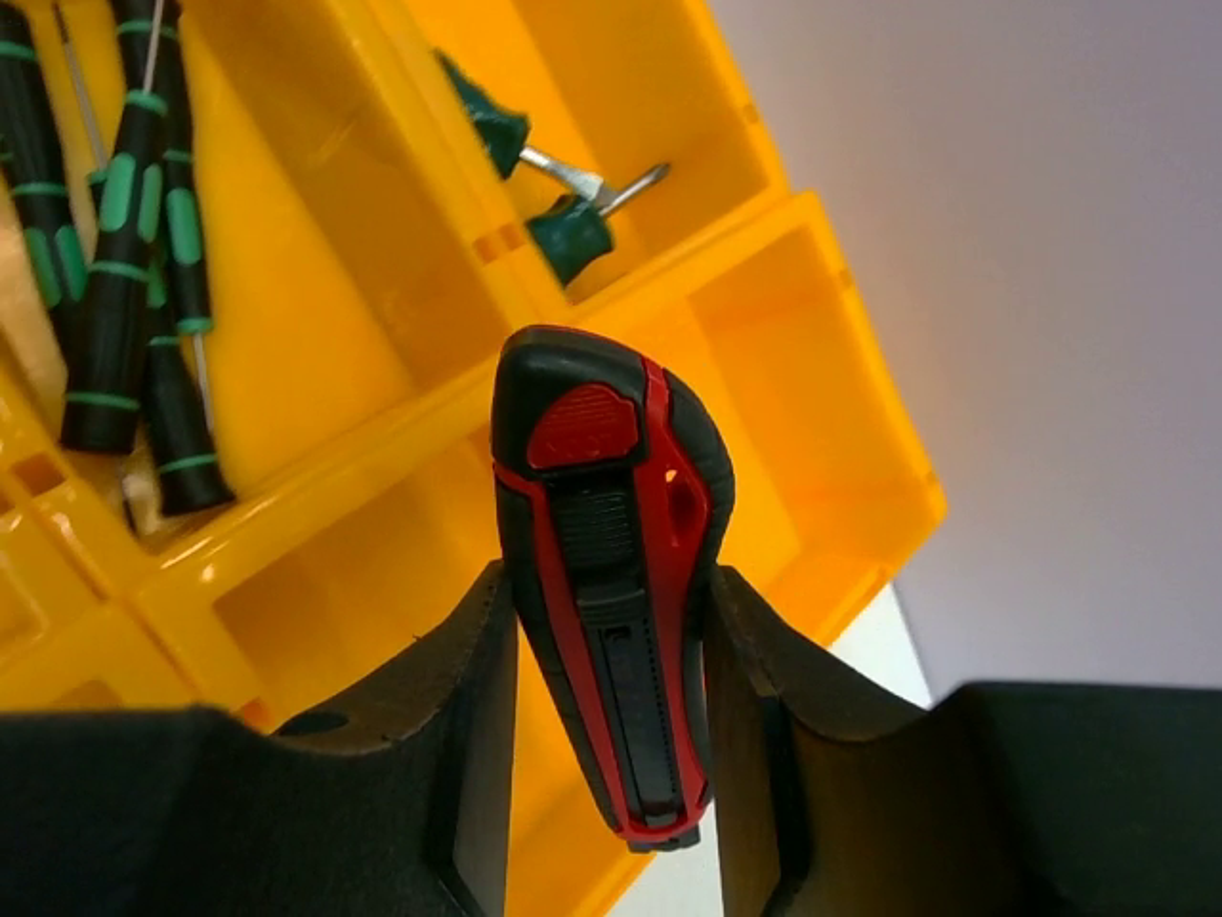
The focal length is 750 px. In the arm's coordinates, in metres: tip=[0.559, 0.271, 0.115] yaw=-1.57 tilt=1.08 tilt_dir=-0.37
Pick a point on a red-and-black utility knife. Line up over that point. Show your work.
Red-and-black utility knife: at (608, 453)
Spot straight below the gripper: (402, 574)
Gap right in the image ≈ -0.023 m, after correcting for the viewing angle (in raw pixels, the point is right of the landing spot)
Gap up in the image ≈ 0.020 m
Image right, in the arm's axes = (cos(yaw), sin(yaw)) = (cos(-1.57), sin(-1.57)) = (0.001, -1.000)
Image up, in the arm's axes = (-sin(yaw), cos(yaw)) = (1.000, 0.001)
Move = gap right × image right + gap up × image up = -0.023 × (0.001, -1.000) + 0.020 × (1.000, 0.001) = (0.020, 0.023) m
New position = tip + move = (0.559, 0.271) + (0.020, 0.023) = (0.579, 0.294) m
Distance to move = √(0.020² + 0.023²) = 0.030 m
Lined up before the move (within 0.02 m)? 0.030 ≥ 0.02, so no
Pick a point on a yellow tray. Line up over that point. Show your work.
Yellow tray: at (375, 262)
Spot straight below the gripper: (402, 574)
Gap right in the image ≈ -0.020 m
Gap up in the image ≈ 0.095 m
Image right, in the arm's axes = (cos(yaw), sin(yaw)) = (cos(-1.57), sin(-1.57)) = (0.001, -1.000)
Image up, in the arm's axes = (-sin(yaw), cos(yaw)) = (1.000, 0.001)
Move = gap right × image right + gap up × image up = -0.020 × (0.001, -1.000) + 0.095 × (1.000, 0.001) = (0.095, 0.020) m
New position = tip + move = (0.559, 0.271) + (0.095, 0.020) = (0.654, 0.291) m
Distance to move = √(0.095² + 0.020²) = 0.097 m
Lined up before the move (within 0.02 m)? 0.097 ≥ 0.02, so no
